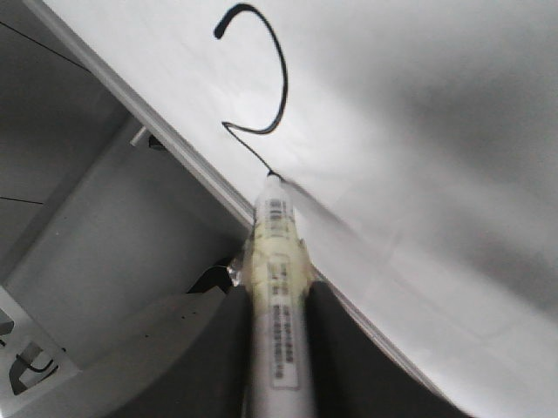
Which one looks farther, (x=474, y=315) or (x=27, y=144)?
(x=27, y=144)

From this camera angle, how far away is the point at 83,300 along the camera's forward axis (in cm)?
134.2

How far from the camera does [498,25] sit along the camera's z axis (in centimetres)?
7.8

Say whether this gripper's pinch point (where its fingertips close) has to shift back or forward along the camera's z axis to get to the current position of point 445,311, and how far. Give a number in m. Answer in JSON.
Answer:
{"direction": "forward", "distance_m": 0.032}

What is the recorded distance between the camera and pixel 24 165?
116.3cm

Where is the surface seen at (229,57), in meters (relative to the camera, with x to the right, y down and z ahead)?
(-0.019, -0.052, 0.155)

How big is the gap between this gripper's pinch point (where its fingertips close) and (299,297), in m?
0.013

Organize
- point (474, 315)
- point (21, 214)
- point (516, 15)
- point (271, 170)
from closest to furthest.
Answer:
point (516, 15), point (474, 315), point (271, 170), point (21, 214)

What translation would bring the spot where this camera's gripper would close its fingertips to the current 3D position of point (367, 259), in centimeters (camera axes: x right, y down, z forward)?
(3.3, -0.8, 5.2)

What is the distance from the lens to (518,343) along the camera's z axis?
13.0cm

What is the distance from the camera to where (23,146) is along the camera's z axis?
1117 mm

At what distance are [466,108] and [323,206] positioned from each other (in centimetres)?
8.2

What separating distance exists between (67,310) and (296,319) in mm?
1474

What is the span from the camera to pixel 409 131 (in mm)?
111

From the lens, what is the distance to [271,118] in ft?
0.519

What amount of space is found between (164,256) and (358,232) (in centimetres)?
115.7

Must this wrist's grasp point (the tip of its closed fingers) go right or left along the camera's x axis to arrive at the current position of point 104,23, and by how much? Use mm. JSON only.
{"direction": "left", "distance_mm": 96}

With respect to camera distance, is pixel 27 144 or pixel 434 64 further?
pixel 27 144

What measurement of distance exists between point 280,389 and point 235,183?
150mm

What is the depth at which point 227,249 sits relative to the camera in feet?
3.874

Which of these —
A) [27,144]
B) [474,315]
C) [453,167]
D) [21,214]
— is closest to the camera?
[453,167]

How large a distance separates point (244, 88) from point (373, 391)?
0.120m

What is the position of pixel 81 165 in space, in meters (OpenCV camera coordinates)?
(-0.619, -0.108, 1.325)

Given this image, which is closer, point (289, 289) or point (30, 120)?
point (289, 289)

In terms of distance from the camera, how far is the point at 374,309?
0.631ft

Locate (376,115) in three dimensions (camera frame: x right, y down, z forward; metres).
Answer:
(0.026, -0.023, 0.116)
